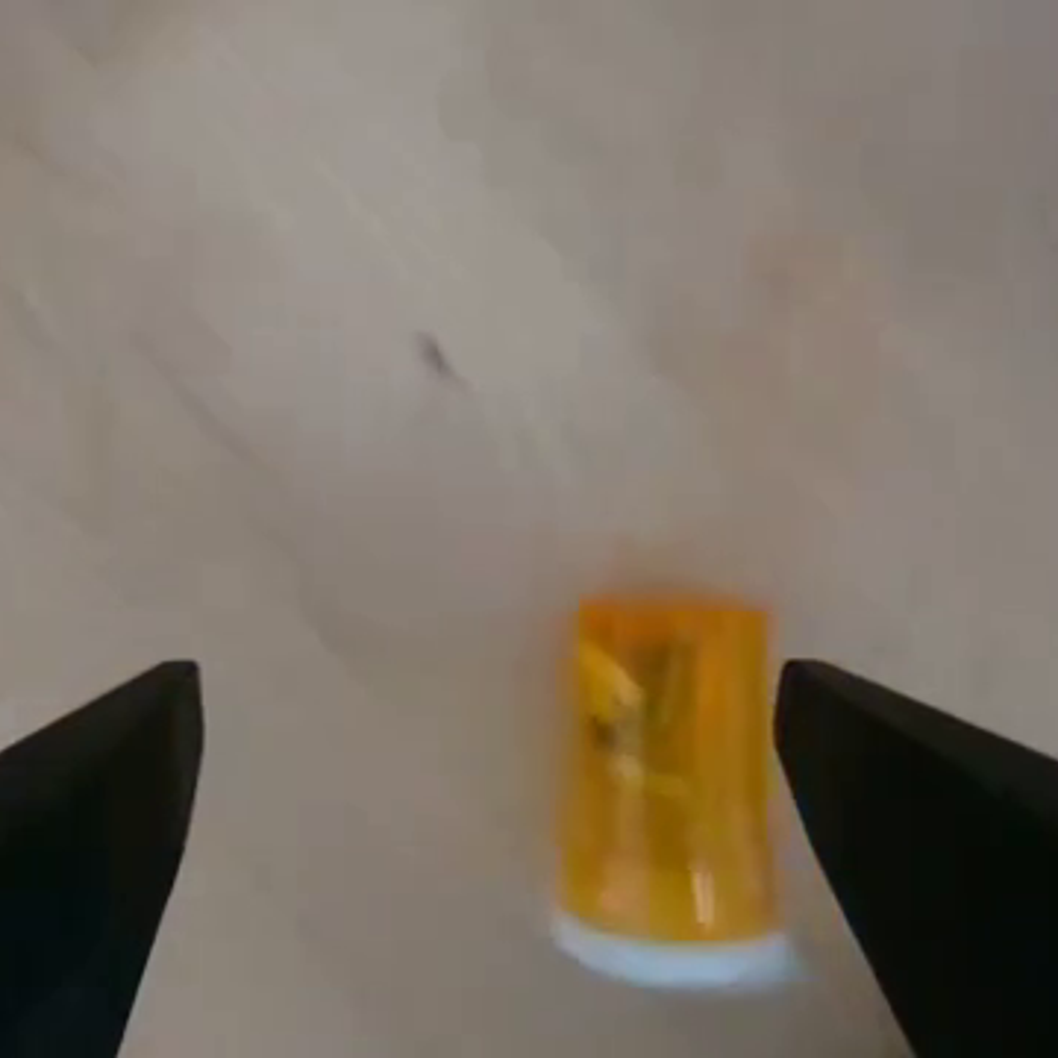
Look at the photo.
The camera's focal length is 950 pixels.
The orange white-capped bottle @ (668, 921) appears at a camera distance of 8.1 inches.
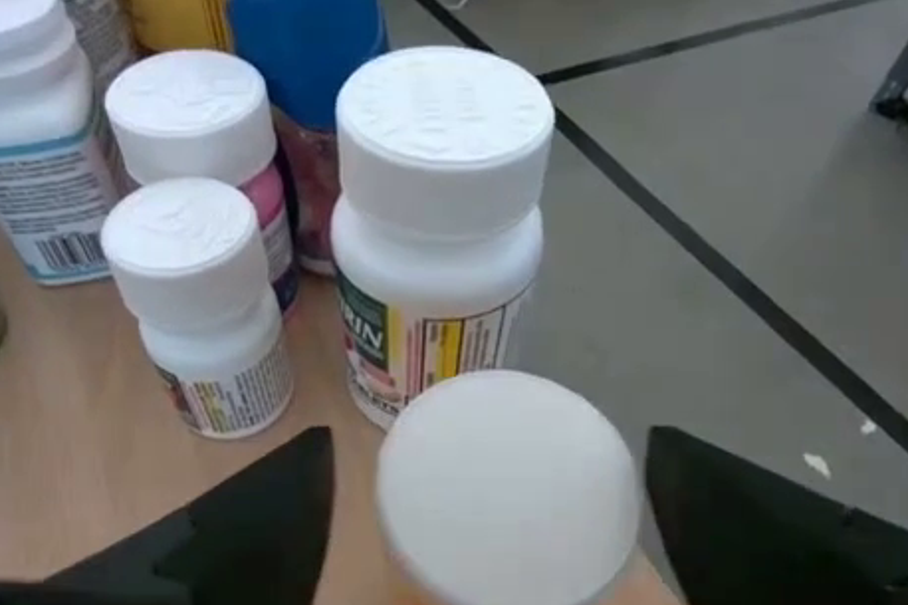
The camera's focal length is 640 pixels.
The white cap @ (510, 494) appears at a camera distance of 4.2 inches.
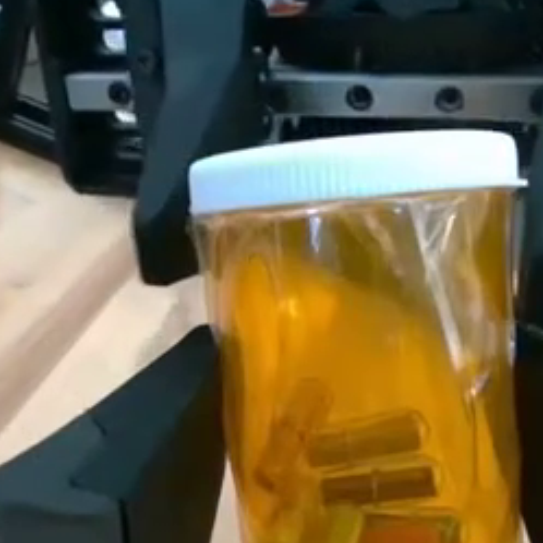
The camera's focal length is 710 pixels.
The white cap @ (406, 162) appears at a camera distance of 3.4 inches.
